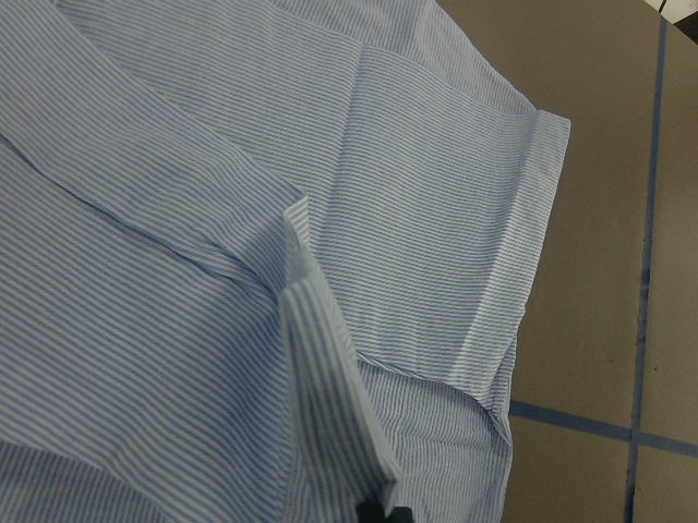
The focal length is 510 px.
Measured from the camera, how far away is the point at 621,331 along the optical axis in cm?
39.9

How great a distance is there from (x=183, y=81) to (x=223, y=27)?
0.040 metres

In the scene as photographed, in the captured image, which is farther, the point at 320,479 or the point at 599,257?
the point at 599,257

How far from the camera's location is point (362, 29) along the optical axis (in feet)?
1.039

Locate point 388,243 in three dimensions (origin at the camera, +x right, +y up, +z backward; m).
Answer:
(0.023, 0.012, -0.300)

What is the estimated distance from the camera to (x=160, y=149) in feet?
0.803

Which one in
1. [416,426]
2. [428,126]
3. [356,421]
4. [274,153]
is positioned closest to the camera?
[356,421]

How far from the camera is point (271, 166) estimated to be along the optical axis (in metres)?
0.273

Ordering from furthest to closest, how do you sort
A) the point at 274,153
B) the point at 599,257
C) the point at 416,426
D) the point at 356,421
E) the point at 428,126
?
1. the point at 599,257
2. the point at 428,126
3. the point at 416,426
4. the point at 274,153
5. the point at 356,421

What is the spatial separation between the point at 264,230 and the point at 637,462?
337 mm

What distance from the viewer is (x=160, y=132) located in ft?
0.808

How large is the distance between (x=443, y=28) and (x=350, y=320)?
21.6 centimetres

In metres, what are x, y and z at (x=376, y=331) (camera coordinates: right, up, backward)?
(0.015, -0.038, -0.286)

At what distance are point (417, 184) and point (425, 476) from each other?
175 mm

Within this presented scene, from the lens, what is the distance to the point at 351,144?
0.299 m

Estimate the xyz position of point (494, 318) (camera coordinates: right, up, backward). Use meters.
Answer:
(0.091, -0.034, -0.318)

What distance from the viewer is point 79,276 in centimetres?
22.0

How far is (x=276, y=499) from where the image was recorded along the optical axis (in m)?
0.238

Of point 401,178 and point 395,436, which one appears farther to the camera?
point 401,178

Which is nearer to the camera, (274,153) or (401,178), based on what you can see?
(274,153)

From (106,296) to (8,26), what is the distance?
0.405 feet

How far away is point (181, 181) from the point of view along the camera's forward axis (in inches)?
9.73

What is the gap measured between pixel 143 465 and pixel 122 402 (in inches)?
1.13
